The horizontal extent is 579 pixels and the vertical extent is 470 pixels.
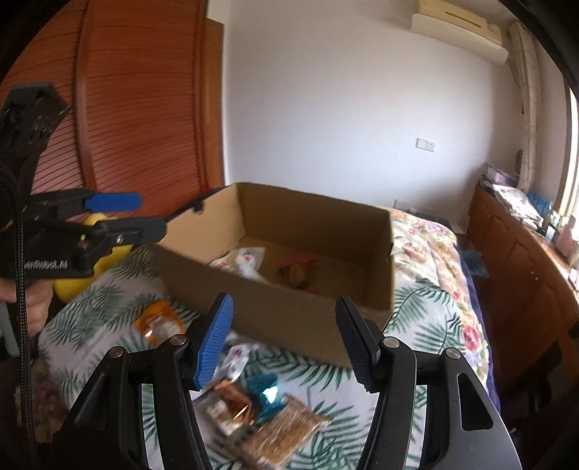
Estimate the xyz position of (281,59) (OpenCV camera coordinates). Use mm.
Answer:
(-15, -1636, 1537)

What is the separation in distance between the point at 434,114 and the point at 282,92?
1.36 m

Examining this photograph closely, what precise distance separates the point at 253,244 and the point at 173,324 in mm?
246

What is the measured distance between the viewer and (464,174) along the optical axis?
1447 mm

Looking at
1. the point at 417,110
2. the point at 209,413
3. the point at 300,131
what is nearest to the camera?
the point at 209,413

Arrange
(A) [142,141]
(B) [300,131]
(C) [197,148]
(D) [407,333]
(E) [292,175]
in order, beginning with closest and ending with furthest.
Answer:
1. (D) [407,333]
2. (A) [142,141]
3. (C) [197,148]
4. (B) [300,131]
5. (E) [292,175]

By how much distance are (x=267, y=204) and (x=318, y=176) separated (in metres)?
1.73

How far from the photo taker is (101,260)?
553 millimetres

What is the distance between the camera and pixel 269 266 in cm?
41.4

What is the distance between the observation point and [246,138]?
2.09m

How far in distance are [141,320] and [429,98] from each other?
217.8cm

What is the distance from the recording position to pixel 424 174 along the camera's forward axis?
1633 millimetres

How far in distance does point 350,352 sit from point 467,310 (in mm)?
886

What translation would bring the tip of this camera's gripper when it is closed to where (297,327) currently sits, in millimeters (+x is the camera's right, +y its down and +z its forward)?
(14, 57, 96)

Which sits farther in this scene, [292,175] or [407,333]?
[292,175]

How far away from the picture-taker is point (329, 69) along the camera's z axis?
4.815 ft

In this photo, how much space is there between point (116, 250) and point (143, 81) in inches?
29.51

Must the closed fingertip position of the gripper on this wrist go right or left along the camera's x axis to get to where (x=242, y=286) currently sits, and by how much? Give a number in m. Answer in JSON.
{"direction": "left", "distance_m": 0.043}

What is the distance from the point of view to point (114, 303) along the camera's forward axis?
0.996ft

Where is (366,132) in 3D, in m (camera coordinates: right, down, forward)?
(0.717, -0.926, 1.662)

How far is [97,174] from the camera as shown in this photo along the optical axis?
0.63 metres

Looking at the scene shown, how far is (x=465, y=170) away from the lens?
4.696ft

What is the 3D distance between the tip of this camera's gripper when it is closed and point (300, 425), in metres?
0.16

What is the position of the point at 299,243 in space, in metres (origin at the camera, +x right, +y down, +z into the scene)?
(0.033, 0.007, 0.453)

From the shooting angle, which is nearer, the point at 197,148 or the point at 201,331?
the point at 201,331

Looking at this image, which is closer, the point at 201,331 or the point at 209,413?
the point at 201,331

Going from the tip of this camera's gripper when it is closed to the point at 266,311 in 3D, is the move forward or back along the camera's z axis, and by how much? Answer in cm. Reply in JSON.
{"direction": "forward", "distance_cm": 10.0}
